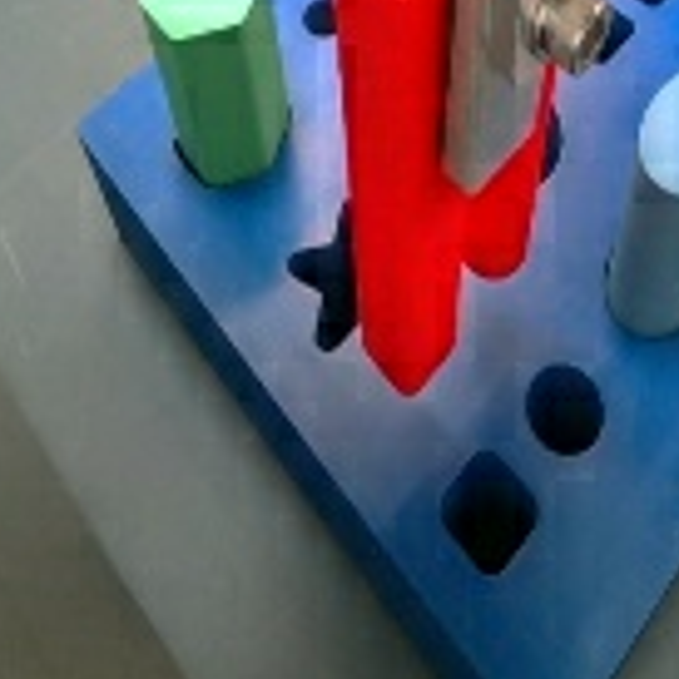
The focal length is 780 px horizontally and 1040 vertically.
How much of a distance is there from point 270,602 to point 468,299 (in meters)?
0.10

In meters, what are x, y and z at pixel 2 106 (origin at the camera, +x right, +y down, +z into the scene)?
(-0.161, -0.084, 0.373)

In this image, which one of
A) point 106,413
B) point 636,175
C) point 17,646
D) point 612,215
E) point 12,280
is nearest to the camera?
point 636,175

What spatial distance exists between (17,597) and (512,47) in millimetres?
196

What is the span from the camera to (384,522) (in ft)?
0.72

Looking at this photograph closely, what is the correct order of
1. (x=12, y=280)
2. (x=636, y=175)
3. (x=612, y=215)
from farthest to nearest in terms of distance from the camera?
(x=12, y=280), (x=612, y=215), (x=636, y=175)

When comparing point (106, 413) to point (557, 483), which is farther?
point (106, 413)

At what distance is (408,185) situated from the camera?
142 mm

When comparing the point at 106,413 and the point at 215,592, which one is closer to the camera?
the point at 215,592

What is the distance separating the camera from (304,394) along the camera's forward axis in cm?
23.7

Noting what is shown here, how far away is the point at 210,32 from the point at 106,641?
142 millimetres

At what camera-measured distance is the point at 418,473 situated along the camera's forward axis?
223mm

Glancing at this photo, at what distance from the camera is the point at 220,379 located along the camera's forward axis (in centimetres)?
30.0

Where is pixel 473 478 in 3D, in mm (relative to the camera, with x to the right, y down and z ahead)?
(40, 30, 230)

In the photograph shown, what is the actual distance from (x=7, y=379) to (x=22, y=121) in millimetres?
107

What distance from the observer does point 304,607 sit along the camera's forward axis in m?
0.26

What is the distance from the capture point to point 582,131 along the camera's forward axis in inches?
10.48

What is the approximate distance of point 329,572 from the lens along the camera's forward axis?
266mm

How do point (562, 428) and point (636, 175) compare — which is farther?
point (562, 428)

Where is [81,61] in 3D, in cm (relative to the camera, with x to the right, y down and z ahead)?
(-12.6, -10.3, 38.0)

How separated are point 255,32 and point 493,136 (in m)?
0.13

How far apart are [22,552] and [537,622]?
0.516 feet

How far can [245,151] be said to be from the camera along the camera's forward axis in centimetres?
26.6
